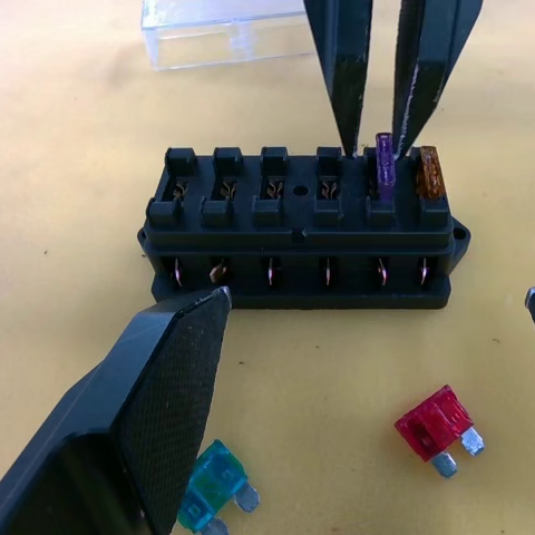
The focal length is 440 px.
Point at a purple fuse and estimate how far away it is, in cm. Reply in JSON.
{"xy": [383, 171], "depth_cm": 13.1}
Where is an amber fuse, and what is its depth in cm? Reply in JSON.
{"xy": [430, 175], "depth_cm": 13.4}
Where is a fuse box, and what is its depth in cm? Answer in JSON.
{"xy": [303, 239], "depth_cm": 13.5}
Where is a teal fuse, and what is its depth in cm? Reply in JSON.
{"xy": [212, 486], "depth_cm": 11.1}
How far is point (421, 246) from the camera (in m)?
0.134
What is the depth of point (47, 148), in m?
0.199
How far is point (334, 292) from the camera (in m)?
0.143
